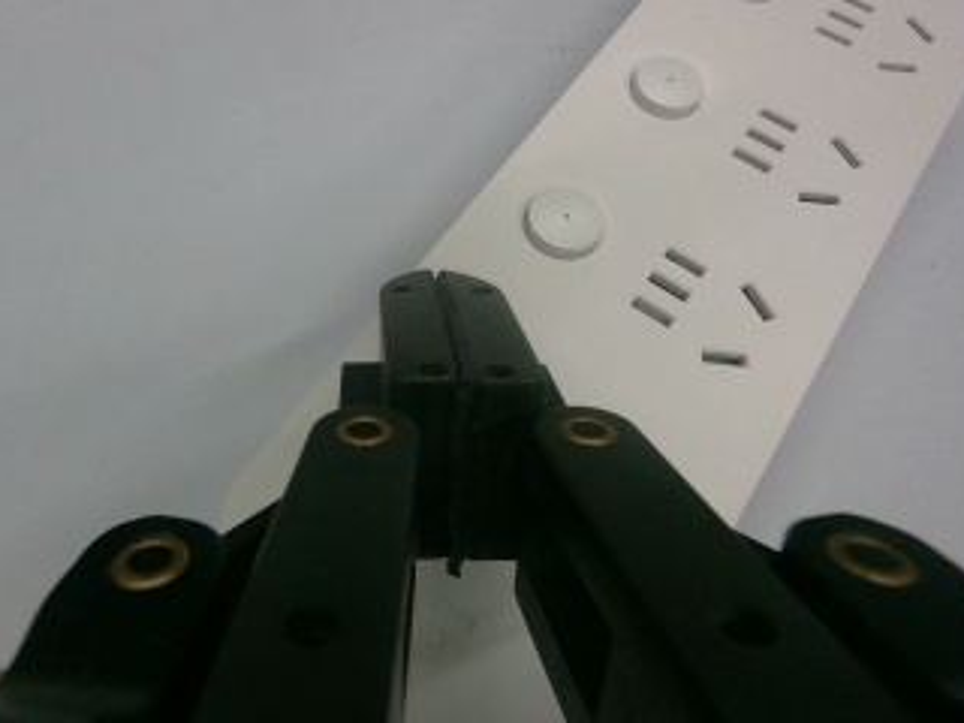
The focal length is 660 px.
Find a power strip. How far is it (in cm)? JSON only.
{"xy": [673, 230], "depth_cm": 12.8}
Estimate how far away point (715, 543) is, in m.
0.060
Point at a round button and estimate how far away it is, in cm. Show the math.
Position in the image: (564, 212)
Opposite edges: (525, 222), (604, 222)
Size in pixels = 604 - 525 = 79 px
Physical size ≈ 1.5 cm
Distance from the camera = focal length · physical size / size in pixels = 660 · 1.5 / 79 = 12.5 cm
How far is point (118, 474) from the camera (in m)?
0.140
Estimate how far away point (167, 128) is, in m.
0.179
